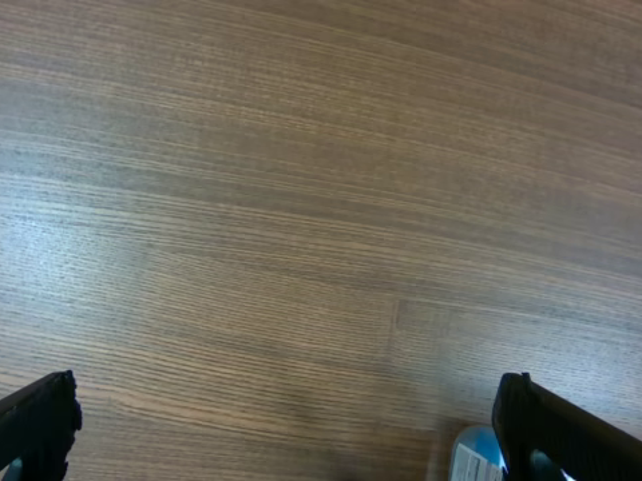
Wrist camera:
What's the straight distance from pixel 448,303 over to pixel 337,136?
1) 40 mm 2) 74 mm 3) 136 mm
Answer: 3
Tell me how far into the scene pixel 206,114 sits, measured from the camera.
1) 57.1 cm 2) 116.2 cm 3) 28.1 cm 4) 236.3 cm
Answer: 3
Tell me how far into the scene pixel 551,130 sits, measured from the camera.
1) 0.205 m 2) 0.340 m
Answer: 2
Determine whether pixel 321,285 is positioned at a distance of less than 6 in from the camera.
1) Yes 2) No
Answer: 2
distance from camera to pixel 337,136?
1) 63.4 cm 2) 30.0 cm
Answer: 2
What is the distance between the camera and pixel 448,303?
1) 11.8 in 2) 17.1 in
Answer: 1
